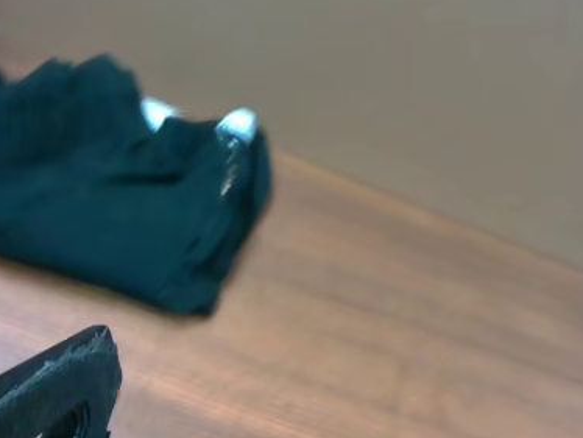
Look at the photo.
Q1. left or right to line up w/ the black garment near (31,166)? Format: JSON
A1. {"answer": "left"}

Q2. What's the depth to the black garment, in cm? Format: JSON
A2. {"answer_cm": 37.6}

